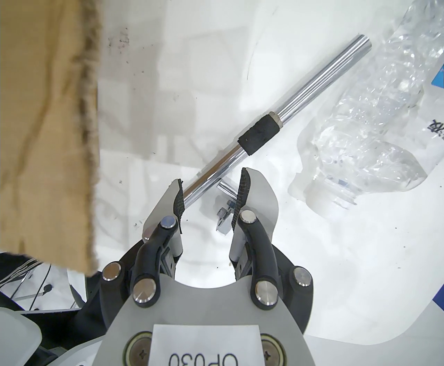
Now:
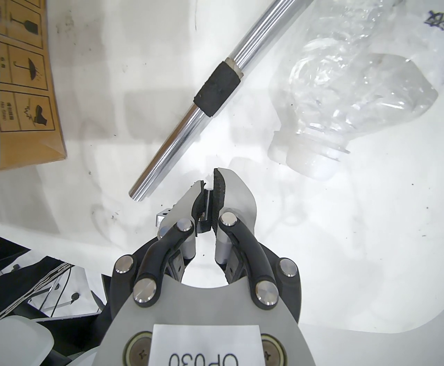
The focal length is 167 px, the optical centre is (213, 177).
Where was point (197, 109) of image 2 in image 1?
[241, 148]
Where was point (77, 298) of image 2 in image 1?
[50, 290]
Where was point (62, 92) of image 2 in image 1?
[105, 103]
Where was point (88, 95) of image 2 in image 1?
[134, 113]
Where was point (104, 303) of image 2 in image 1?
[84, 300]
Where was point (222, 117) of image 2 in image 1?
[256, 155]
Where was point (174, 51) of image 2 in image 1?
[225, 93]
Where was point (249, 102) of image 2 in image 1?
[281, 147]
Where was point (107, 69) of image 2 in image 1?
[158, 94]
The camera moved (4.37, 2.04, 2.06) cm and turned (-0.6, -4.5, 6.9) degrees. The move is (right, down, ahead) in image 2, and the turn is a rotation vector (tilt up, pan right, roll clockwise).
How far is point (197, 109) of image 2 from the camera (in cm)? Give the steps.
In image 1: (241, 148)
Lens distortion: small
Without the rotation = (241, 148) rotated by (0.6, 4.5, -6.9) degrees = (251, 142)
Disparity in x = 251 - 197 = 54 px
Pixels from centre = 251 - 213 = 38 px
Depth = (focal length * move right - pixels from centre * move ahead) / disparity = (167 * 4.37 - 38 * 2.06) / 54 = (729.79 - 78.28) / 54 = 651.51 / 54 = 12.1 cm
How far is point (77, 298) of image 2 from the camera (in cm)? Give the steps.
In image 1: (50, 290)
Lens distortion: too large to triangulate
Estimated depth: about 119.2 cm
